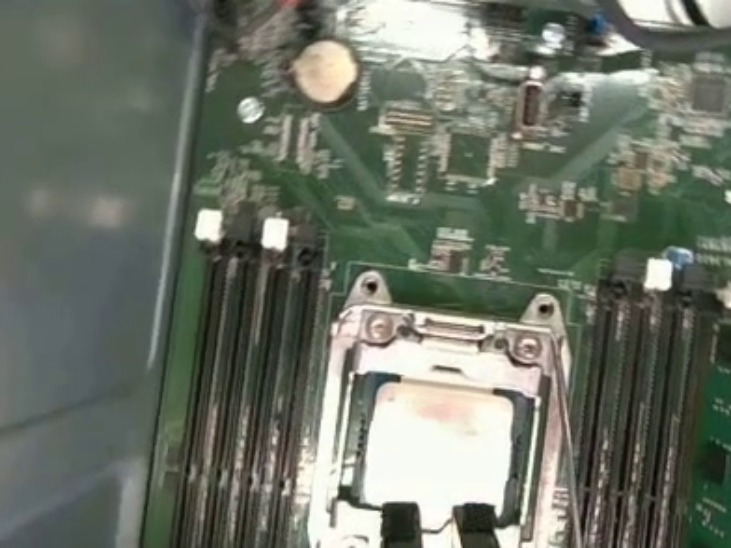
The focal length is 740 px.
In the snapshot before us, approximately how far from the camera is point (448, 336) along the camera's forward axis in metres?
0.230

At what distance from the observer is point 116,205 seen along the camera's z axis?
19.8 cm

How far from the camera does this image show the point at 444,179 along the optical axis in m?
0.236

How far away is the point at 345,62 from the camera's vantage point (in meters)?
0.234

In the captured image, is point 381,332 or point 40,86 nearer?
point 40,86

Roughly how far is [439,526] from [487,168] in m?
0.112

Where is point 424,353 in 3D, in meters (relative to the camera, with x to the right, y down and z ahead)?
(0.018, 0.024, 0.229)

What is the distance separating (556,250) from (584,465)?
67 millimetres

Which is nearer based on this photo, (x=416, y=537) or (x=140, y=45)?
(x=416, y=537)

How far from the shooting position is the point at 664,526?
0.743 ft

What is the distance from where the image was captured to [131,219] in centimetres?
20.9

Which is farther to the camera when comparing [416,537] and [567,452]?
[567,452]

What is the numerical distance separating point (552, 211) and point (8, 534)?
172mm

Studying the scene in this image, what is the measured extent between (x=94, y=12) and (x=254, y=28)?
78 mm

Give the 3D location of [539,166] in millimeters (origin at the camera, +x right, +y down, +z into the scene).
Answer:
(56, -34, 234)

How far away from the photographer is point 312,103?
0.785 feet

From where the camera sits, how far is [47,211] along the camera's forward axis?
164 millimetres

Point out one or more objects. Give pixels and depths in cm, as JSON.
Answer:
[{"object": "lowered cpu cover", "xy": [448, 336], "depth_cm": 23.0}]
